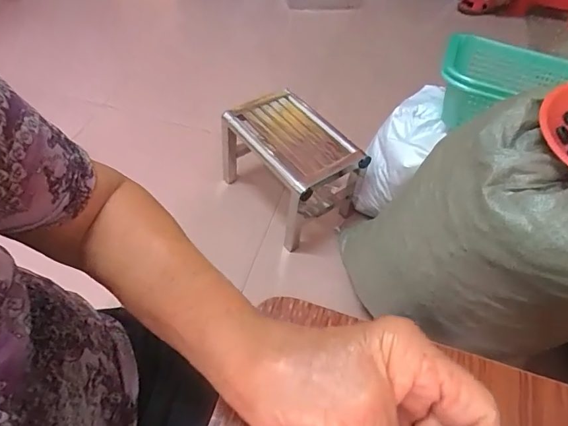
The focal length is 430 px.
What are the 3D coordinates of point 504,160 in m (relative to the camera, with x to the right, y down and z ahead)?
(0.252, -0.060, 0.487)

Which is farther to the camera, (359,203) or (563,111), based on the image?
(359,203)

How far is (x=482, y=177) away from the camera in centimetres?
50.0

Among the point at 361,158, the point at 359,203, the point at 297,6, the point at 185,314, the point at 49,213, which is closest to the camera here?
the point at 185,314

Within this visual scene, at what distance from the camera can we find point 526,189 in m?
0.482

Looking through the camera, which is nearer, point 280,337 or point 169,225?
point 280,337

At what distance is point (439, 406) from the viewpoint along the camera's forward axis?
7.10 inches

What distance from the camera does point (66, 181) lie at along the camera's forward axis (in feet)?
0.886

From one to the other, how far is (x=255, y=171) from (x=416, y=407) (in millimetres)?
934

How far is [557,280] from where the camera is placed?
17.73 inches

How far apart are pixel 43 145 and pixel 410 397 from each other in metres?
0.242

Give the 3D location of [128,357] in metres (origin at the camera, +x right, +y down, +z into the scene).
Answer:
(-0.145, 0.134, 0.398)

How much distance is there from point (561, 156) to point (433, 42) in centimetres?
132.9

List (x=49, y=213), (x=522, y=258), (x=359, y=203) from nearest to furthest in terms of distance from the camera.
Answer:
1. (x=49, y=213)
2. (x=522, y=258)
3. (x=359, y=203)

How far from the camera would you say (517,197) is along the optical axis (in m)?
0.484

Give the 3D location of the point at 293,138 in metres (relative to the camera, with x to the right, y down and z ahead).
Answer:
(0.020, -0.166, 0.946)

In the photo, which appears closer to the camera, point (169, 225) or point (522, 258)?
point (169, 225)

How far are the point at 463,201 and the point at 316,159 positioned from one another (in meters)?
0.411

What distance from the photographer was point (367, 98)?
2.013 meters

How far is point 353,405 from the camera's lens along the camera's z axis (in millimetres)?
166

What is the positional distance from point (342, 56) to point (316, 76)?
0.179 metres

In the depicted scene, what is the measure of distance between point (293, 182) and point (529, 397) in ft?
1.963

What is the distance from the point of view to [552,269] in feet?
1.466
